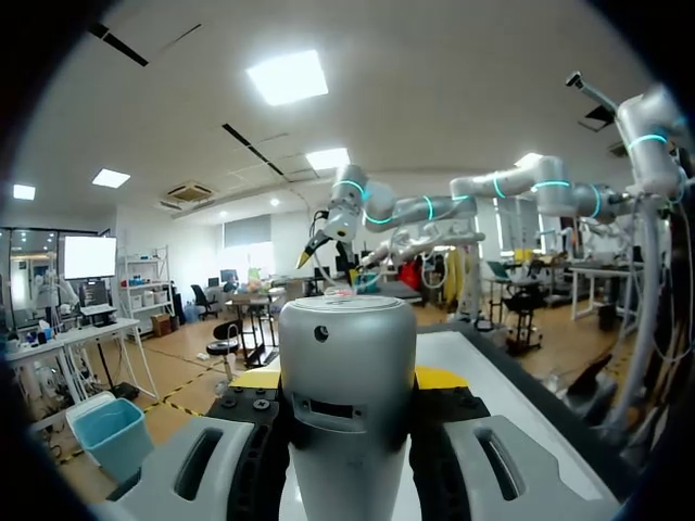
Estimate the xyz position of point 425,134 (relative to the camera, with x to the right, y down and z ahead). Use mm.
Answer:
(960, -1787, 2571)

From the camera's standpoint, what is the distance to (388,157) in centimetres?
334.3

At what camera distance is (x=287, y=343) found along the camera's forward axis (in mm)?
77

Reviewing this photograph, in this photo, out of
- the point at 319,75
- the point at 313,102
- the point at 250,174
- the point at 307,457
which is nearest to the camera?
the point at 307,457

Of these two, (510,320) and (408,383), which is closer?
(408,383)

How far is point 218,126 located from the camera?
71.65 inches

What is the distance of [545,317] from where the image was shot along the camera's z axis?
243.4 centimetres

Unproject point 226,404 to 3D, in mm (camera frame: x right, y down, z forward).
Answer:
(-46, 50, 64)

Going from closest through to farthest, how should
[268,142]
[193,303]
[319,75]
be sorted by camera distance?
[319,75] < [268,142] < [193,303]

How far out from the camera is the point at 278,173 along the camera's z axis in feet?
11.47

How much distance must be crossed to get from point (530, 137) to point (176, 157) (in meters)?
4.90

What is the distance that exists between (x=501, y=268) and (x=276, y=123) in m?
2.94

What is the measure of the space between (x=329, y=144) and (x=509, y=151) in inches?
114.39

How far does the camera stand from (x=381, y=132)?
100.72 inches

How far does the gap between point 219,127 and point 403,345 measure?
2.79 meters

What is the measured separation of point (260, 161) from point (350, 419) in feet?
11.71

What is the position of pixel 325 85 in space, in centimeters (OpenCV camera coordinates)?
(-24.2, -161.1, 153.5)

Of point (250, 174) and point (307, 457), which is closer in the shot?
point (307, 457)

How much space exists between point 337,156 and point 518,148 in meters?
2.93

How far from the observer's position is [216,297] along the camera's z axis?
5084mm

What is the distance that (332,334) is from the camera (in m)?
0.07

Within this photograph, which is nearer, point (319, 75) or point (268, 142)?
point (319, 75)

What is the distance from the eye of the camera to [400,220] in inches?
30.71
